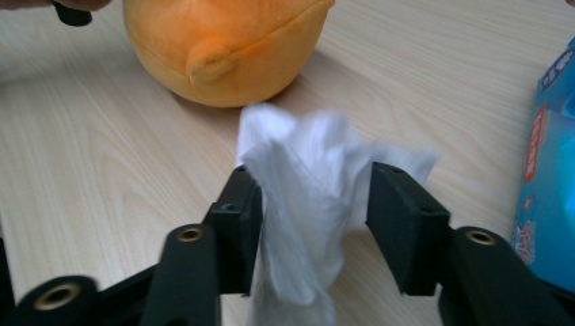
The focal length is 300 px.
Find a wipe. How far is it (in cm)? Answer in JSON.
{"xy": [303, 265], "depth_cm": 9.2}
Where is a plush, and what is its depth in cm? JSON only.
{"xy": [224, 50], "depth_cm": 16.9}
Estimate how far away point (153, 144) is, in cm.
21.4
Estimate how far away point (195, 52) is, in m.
0.170
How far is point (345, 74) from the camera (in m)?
0.250
